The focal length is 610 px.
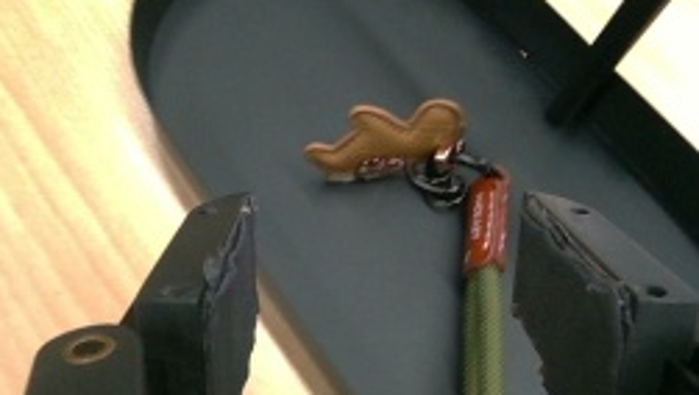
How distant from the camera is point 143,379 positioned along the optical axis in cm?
6.2

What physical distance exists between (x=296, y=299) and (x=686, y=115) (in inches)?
7.50

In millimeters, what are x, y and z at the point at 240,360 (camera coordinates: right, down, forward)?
(-16, 24, 87)

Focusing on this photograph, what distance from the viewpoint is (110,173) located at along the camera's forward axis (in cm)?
23.1

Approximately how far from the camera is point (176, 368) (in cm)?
7.2

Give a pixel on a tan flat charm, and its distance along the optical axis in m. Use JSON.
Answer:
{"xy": [388, 134], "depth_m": 0.213}

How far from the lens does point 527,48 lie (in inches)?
10.54

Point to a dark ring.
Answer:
[438,173]

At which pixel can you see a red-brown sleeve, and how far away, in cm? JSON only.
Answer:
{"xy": [483, 218], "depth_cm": 21.6}

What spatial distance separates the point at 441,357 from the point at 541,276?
13.0 cm

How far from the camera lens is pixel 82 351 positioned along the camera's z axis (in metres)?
0.068

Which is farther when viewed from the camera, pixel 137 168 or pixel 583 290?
pixel 137 168

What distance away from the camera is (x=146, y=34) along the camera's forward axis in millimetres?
250

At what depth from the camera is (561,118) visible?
25.3cm

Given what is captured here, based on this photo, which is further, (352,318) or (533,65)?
(533,65)

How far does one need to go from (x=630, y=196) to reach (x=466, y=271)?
8.4 cm

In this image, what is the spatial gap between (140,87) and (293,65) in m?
0.065

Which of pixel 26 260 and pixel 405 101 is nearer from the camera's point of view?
pixel 26 260

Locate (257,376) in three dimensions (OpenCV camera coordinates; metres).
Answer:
(-0.032, 0.062, 0.207)

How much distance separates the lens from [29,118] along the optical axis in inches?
9.33

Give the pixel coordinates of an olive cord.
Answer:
(483, 365)
